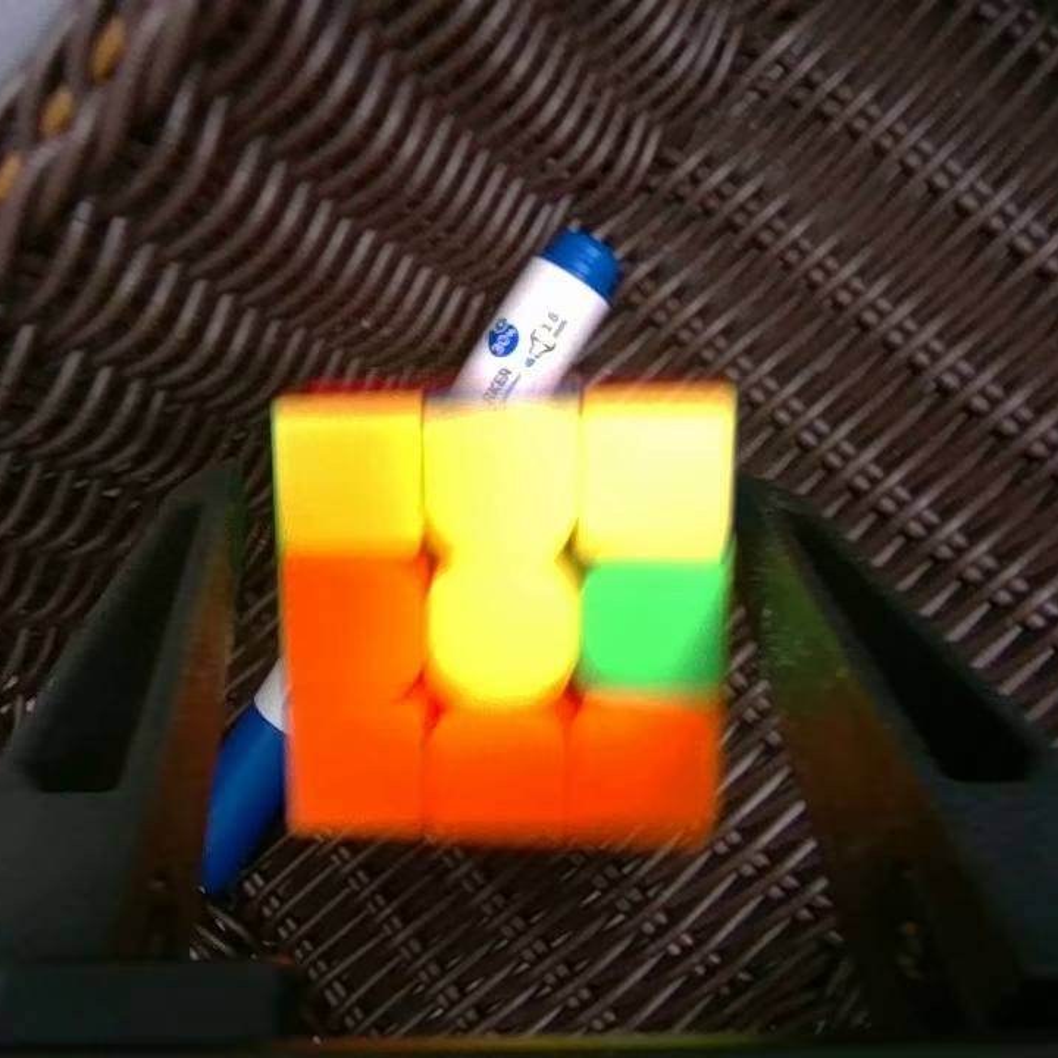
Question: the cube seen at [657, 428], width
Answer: approximately 1.9 cm

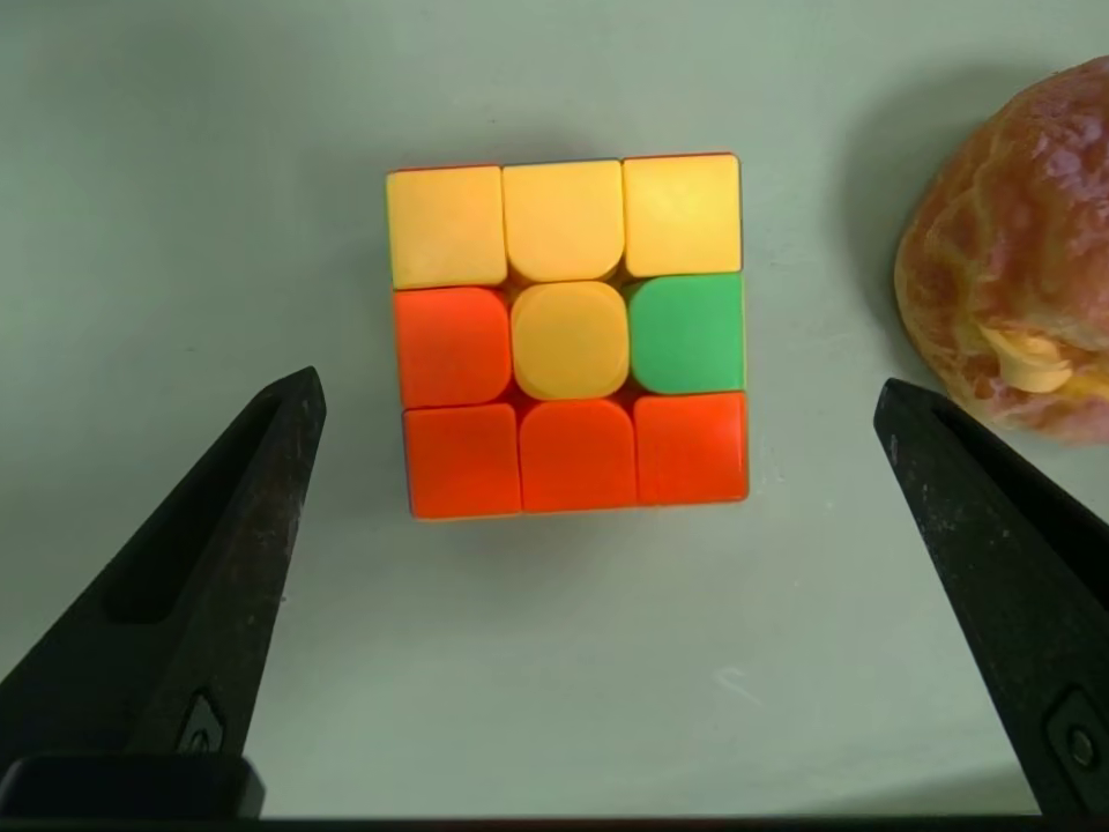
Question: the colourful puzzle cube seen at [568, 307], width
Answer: approximately 5.5 cm

